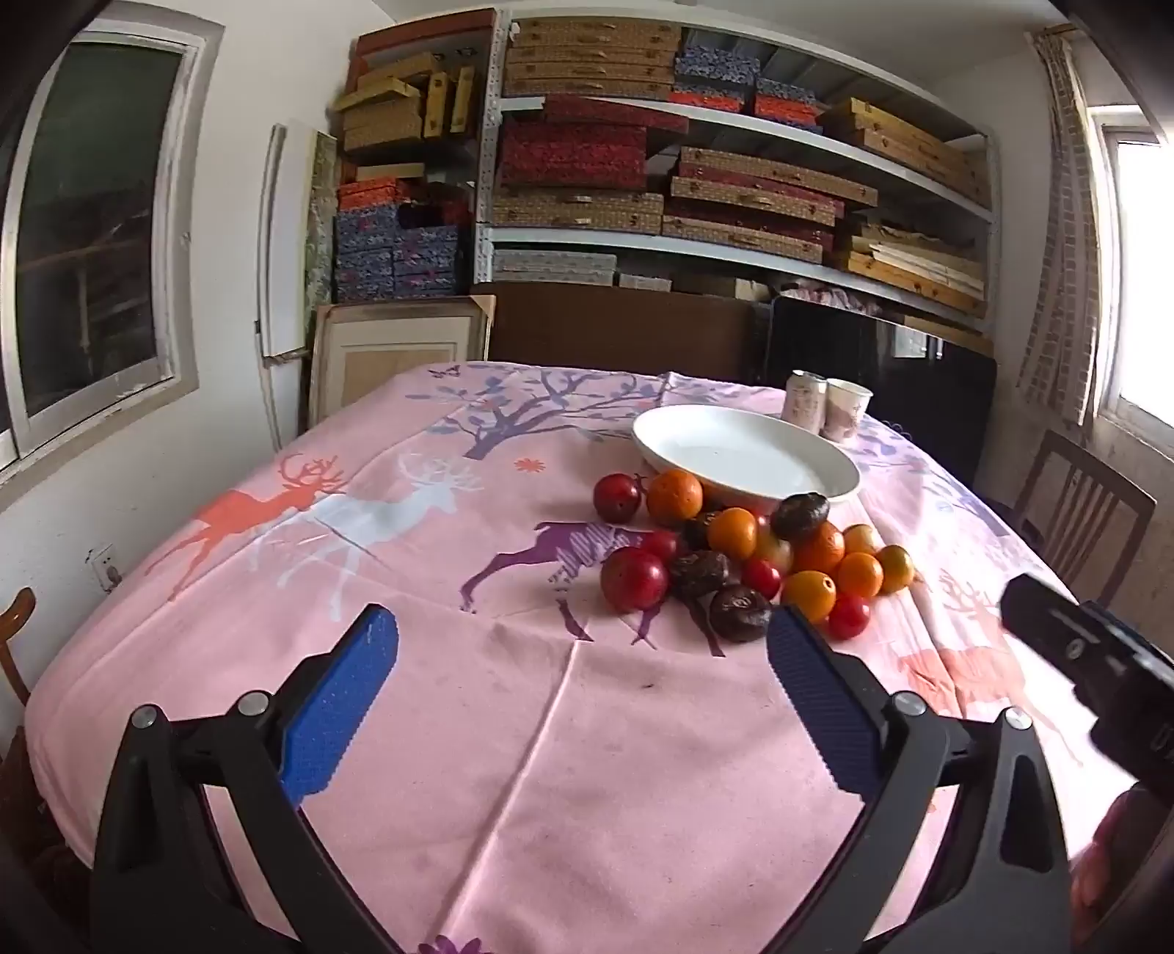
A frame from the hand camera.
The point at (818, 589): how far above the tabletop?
About 26 millimetres.
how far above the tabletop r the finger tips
About 102 millimetres.
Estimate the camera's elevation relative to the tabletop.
About 193 millimetres.
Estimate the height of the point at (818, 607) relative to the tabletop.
About 17 millimetres.
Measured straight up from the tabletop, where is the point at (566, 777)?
About 0 millimetres.
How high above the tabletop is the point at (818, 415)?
About 31 millimetres.
